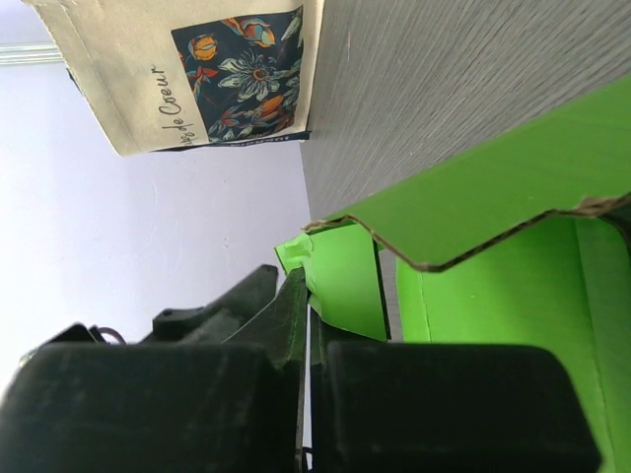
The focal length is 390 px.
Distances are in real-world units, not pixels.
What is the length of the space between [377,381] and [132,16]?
41.8 centimetres

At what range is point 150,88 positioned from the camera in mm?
395

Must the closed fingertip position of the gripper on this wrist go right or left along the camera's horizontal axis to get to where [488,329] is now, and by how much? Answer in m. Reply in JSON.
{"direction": "right", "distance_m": 0.074}

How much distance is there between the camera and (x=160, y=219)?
0.74 metres

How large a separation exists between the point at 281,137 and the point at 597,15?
0.48 metres

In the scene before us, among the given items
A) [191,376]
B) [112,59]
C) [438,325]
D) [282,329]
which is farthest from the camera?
[112,59]

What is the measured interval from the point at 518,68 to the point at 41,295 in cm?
82.6

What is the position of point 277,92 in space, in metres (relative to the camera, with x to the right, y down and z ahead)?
(-0.048, -0.176, 0.470)

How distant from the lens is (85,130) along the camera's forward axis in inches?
29.50

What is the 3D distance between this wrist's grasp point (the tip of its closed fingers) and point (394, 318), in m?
0.15

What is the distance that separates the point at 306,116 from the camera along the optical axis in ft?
1.85

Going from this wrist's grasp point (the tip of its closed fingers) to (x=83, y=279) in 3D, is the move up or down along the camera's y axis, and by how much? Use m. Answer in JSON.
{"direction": "down", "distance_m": 0.063}

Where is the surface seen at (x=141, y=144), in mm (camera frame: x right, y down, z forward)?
(-198, -103, 432)

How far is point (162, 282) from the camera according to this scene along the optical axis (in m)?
0.72

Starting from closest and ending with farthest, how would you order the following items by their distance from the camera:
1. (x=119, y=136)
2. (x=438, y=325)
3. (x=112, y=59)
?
1. (x=438, y=325)
2. (x=112, y=59)
3. (x=119, y=136)

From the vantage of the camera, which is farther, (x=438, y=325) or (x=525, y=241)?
(x=438, y=325)

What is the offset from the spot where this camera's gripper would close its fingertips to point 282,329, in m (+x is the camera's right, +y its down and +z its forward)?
(-0.005, 0.004, -0.060)

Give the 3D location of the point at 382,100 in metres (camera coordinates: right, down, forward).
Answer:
(0.043, -0.089, 0.252)

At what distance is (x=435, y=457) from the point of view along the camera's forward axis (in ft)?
0.10

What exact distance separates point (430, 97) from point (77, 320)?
2.454ft

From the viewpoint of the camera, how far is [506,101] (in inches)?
5.17

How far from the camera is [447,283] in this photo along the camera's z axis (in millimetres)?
186

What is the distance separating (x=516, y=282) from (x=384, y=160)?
5.79 inches

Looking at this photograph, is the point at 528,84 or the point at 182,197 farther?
the point at 182,197

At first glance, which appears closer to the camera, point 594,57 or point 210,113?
point 594,57

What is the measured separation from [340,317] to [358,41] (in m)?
0.25

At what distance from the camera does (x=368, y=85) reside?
0.28 meters
